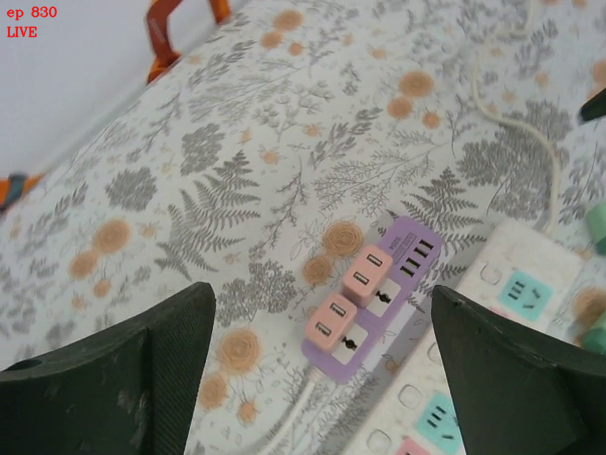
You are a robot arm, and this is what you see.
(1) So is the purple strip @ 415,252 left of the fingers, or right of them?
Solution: Right
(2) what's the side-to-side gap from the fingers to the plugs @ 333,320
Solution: 0.9 centimetres right
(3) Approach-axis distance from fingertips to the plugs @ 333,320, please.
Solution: 6.3 centimetres
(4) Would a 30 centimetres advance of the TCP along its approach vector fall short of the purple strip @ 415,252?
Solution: No
